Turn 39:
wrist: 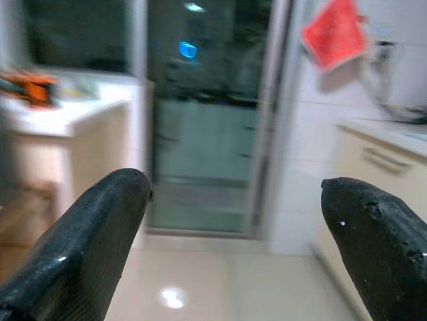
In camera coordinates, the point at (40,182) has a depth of sixty-seven centimetres.
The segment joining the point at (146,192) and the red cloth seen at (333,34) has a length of one hundred nine centimetres.
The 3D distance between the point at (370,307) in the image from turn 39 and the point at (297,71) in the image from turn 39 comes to one hundred fourteen centimetres.
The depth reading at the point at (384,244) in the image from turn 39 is seven centimetres.
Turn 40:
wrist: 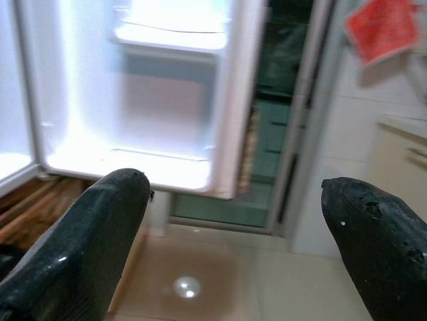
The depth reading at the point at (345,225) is eight centimetres.
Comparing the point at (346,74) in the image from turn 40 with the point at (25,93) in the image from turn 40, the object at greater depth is the point at (346,74) in the image from turn 40.
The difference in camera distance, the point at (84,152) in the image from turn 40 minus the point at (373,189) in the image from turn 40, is fifty centimetres.
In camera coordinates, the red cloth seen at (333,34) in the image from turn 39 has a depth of ninety-eight centimetres.
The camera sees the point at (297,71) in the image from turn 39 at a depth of one hundred eleven centimetres.
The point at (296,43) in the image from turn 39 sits one hundred eleven centimetres from the camera.
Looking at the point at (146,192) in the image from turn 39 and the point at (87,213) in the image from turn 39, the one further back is the point at (146,192) in the image from turn 39.
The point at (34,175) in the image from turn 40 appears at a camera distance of fifty-one centimetres.
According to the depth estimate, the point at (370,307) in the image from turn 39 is eight centimetres from the camera.
